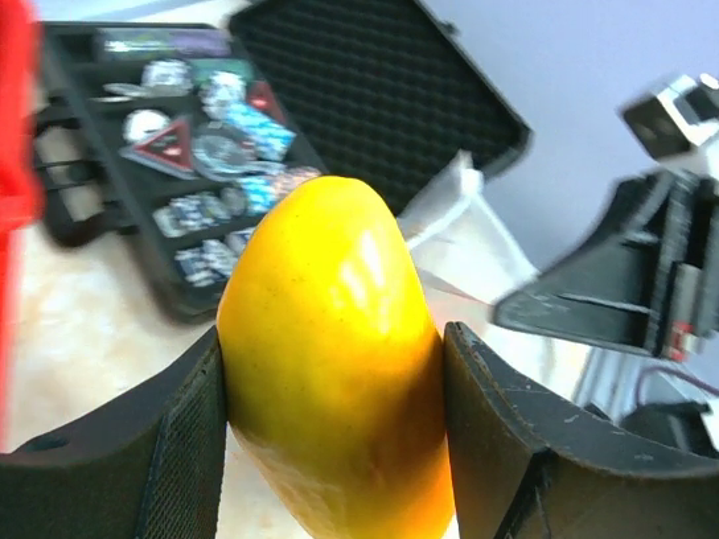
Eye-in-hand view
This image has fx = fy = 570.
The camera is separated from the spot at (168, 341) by 48.4 centimetres.
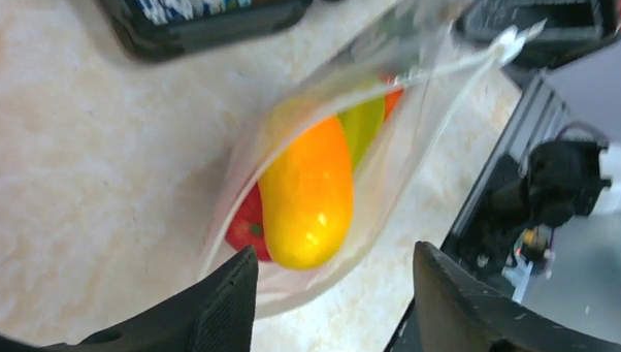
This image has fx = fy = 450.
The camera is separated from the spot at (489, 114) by 66.1 centimetres.
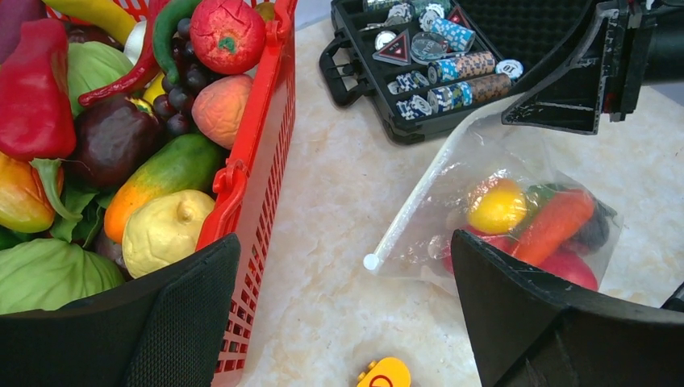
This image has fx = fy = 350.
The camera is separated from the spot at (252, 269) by 35.1 centimetres.
